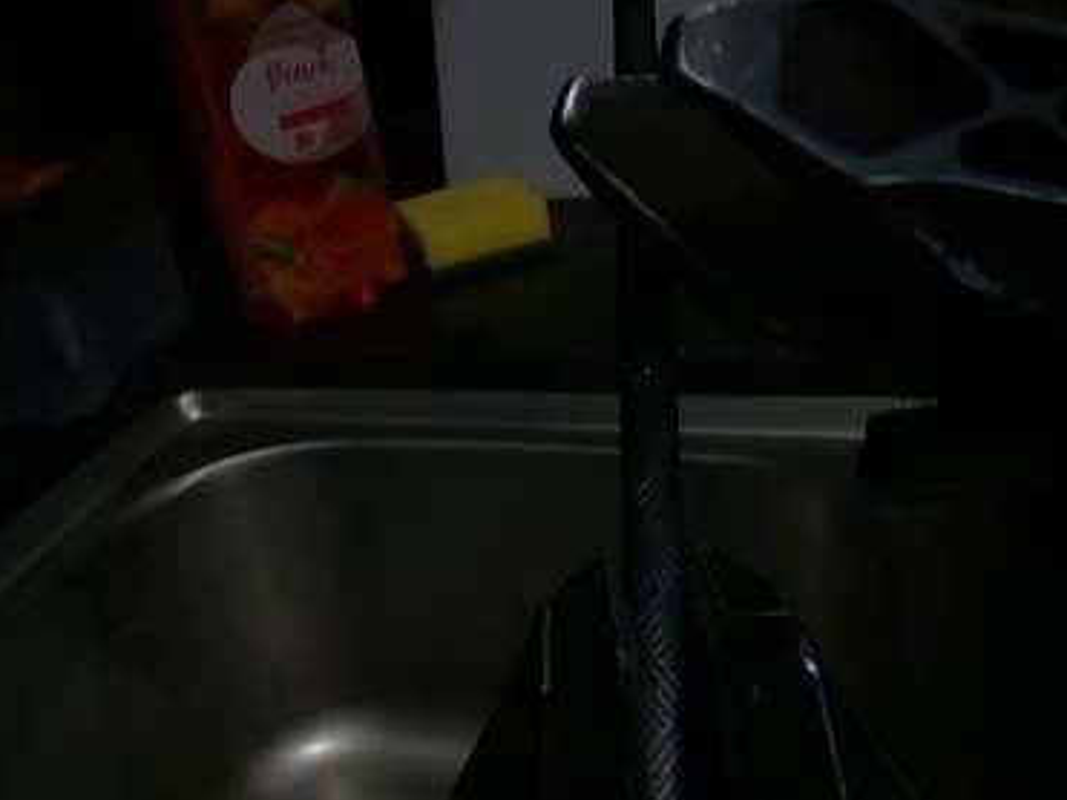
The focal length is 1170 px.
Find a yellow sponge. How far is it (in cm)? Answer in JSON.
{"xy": [473, 225], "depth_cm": 63.3}
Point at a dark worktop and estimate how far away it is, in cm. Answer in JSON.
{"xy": [326, 352], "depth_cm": 57.8}
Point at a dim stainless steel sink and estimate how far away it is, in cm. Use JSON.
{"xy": [182, 637], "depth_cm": 54.7}
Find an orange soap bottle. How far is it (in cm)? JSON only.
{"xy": [280, 119], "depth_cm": 55.9}
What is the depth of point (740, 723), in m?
0.081
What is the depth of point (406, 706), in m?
0.595
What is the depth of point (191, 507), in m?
0.548
